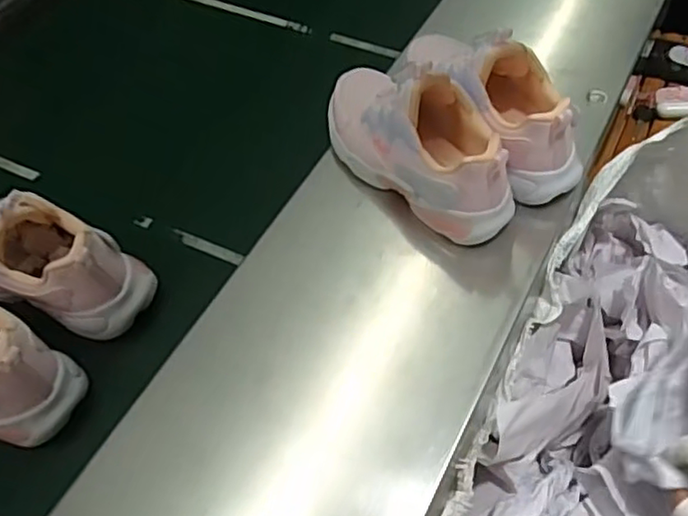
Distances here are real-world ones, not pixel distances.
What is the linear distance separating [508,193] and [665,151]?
0.191 metres

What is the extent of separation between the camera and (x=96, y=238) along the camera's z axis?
0.554m

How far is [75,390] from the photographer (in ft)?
1.777

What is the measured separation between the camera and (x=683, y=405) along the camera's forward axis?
46.9cm

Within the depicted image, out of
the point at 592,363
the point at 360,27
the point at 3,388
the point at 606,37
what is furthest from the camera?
the point at 360,27

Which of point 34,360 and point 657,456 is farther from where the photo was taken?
point 34,360

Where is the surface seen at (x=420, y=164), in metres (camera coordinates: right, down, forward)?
(0.063, -0.075, 0.517)

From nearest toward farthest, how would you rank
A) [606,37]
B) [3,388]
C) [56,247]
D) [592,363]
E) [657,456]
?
[657,456], [3,388], [592,363], [56,247], [606,37]

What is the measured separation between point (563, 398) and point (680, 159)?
270mm

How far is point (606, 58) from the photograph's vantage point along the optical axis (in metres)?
0.647

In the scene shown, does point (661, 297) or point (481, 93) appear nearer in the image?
point (481, 93)

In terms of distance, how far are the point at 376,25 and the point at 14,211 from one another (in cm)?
54.4

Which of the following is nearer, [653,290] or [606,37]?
[653,290]

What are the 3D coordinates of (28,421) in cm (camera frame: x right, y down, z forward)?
(-22.9, 12.2, 51.9)

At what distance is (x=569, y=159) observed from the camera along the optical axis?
1.728 ft

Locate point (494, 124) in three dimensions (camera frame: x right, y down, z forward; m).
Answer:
(0.125, -0.110, 0.521)

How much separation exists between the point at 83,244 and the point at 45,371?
0.321 feet

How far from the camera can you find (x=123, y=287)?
0.562 metres

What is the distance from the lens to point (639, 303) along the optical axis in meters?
0.592

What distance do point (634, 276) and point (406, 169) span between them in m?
0.227

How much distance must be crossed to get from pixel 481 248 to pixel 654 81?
557 mm

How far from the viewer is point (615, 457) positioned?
1.580ft

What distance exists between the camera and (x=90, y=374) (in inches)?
21.93
